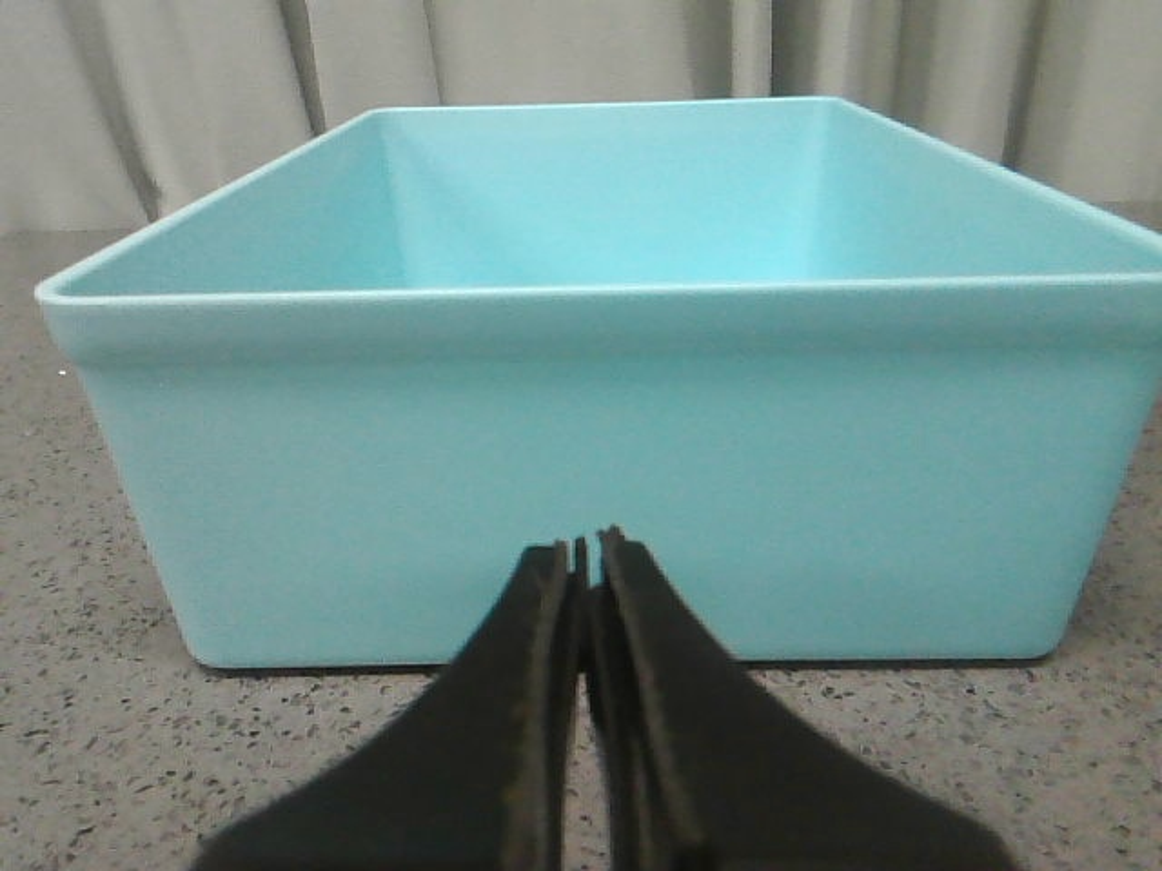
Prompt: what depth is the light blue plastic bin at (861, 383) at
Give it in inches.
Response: Somewhere near 7.2 inches.

